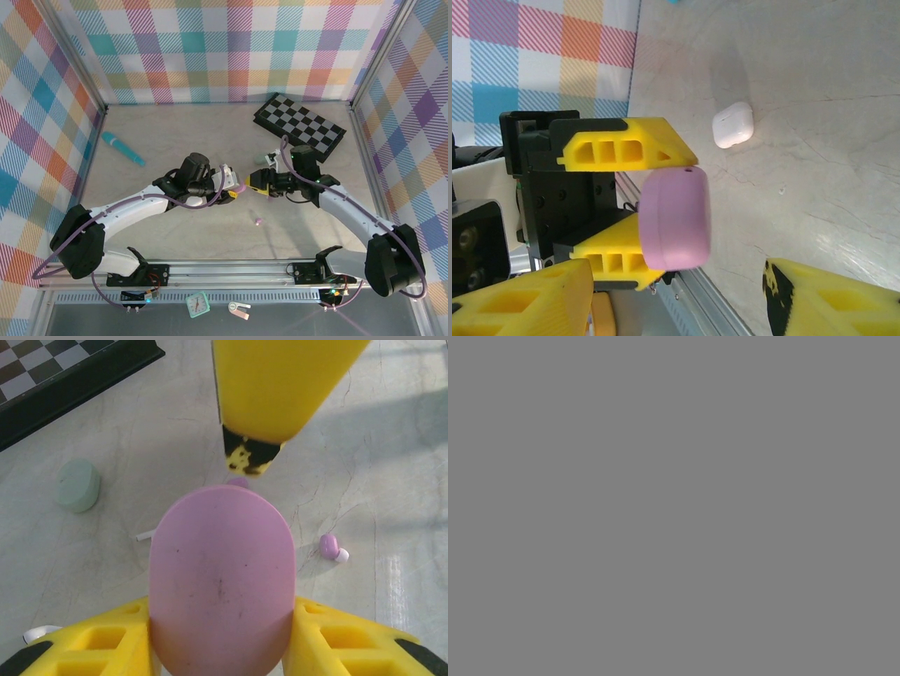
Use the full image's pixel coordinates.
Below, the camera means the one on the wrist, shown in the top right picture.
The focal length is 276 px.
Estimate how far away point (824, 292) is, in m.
0.069
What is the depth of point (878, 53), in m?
0.195
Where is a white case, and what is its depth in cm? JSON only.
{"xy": [733, 125], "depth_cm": 30.5}
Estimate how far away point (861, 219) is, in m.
0.203
